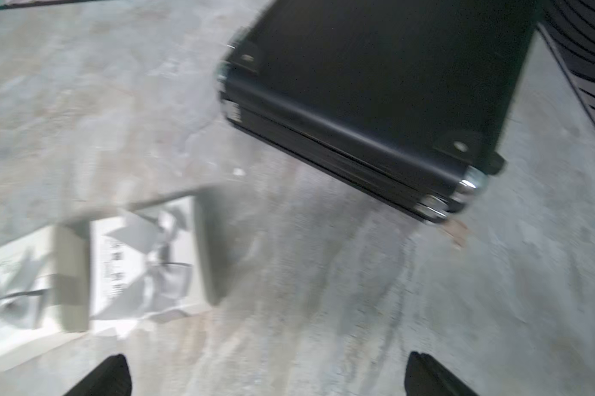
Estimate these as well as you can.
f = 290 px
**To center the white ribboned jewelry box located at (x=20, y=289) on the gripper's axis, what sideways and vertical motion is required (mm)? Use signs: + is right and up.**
-157, -40

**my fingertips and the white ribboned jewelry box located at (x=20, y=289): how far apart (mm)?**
181

